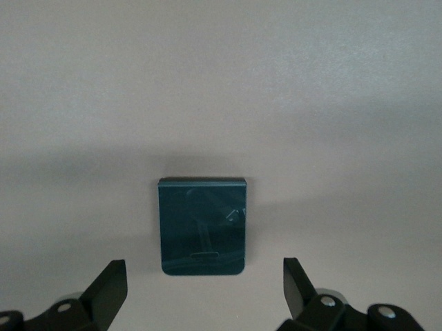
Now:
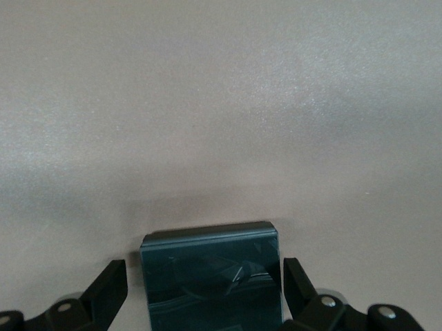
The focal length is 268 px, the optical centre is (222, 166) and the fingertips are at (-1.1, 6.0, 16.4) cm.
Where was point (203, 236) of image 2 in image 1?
[199, 182]
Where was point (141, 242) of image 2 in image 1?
[158, 182]
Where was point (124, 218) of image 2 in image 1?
[147, 166]
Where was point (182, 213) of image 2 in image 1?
[186, 166]
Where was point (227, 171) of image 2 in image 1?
[219, 142]
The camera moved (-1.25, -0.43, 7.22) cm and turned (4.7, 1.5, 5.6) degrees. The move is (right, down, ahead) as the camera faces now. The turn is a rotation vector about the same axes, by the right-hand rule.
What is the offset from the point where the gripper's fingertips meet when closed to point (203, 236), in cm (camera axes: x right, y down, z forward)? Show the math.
Match in image 1: (199, 182)
Lens distortion: small
With the camera's turn undone = (199, 182) rotated by (-4.7, -1.5, -5.6) degrees = (194, 207)
Disparity in y = 207 - 236 = -29 px
Pixels from centre = 207 - 166 = 41 px
Depth = (focal length · move down - pixels from centre · move ahead) / disparity = (268 · (-0.43) - 41 · 7.22) / (-29) = (-115.24 - 296.02) / (-29) = -411.26 / (-29) = 14.2 cm
Right of the camera = (x - centre x) · depth / focal length = (203 - 222) · 14.2 / 268 = -1.0 cm
Down from the camera = (y - centre y) · depth / focal length = (236 - 166) · 14.2 / 268 = 3.7 cm
From the fingertips = (right, down, depth) - fingertips = (-1.0, 3.7, 14.2) - (-1.1, 6.0, 16.4) = (0.1, -2.3, -2.2) cm
Would the fingertips close on that exact spot? no
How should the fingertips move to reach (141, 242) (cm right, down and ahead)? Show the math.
Match in image 1: (158, 182)
Lens distortion: small
With the camera's turn undone = (158, 182) rotated by (-4.7, -1.5, -5.6) degrees = (153, 211)
Disparity in y = 211 - 242 = -31 px
Pixels from centre = 211 - 166 = 45 px
Depth = (focal length · move down - pixels from centre · move ahead) / disparity = (268 · (-0.43) - 45 · 7.22) / (-31) = (-115.24 - 324.9) / (-31) = -440.14 / (-31) = 14.2 cm
Right of the camera = (x - centre x) · depth / focal length = (141 - 222) · 14.2 / 268 = -4.3 cm
Down from the camera = (y - centre y) · depth / focal length = (242 - 166) · 14.2 / 268 = 4.0 cm
From the fingertips = (right, down, depth) - fingertips = (-4.3, 4.0, 14.2) - (-1.1, 6.0, 16.4) = (-3.2, -2.0, -2.2) cm
Would the fingertips close on that exact spot? no
